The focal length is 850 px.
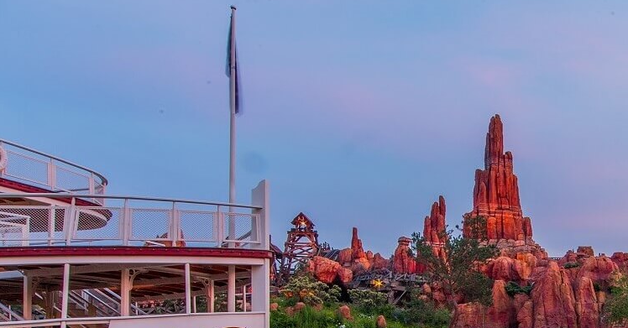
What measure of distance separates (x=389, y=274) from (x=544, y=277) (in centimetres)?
1202

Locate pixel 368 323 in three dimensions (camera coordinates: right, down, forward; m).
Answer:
(2.87, 8.31, 43.78)

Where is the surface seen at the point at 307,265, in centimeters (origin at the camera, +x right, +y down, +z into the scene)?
(-41, 672, 5578)

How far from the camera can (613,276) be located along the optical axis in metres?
46.6

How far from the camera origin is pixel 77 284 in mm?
17142

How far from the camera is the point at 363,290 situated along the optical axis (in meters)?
52.5

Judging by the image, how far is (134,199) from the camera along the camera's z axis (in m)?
13.8

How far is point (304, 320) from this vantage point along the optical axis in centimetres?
4196

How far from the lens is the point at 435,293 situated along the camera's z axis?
5194cm

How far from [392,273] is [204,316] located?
4342cm

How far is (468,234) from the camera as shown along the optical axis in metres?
53.6

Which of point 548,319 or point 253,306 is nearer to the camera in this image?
point 253,306

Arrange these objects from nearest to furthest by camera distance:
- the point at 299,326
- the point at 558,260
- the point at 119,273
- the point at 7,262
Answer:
the point at 7,262 < the point at 119,273 < the point at 299,326 < the point at 558,260

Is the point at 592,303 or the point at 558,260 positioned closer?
the point at 592,303

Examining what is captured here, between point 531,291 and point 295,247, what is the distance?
18.9 m

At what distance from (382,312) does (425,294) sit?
3.45 meters

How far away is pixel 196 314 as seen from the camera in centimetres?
1345

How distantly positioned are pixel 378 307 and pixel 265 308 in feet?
119

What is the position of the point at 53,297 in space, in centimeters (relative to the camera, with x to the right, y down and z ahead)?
(-539, 276, 1761)

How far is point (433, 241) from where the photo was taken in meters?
73.0

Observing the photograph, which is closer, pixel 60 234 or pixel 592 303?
pixel 60 234

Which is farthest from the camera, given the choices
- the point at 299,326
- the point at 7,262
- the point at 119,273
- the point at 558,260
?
the point at 558,260

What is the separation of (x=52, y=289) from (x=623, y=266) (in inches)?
1857
